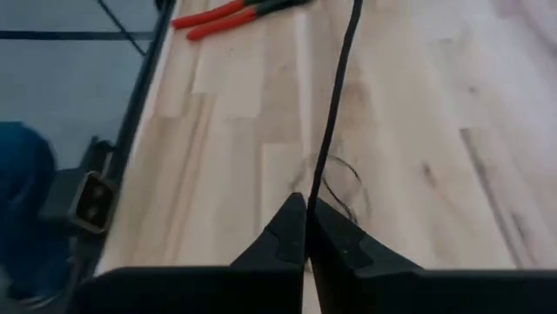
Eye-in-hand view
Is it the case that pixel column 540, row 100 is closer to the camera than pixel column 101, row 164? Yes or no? no
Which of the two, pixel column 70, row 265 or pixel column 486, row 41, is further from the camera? pixel column 486, row 41
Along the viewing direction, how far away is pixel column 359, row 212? 267 mm
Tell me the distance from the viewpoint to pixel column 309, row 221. 89 mm
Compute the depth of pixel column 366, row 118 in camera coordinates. 324 mm
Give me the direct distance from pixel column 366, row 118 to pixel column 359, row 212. 115 mm
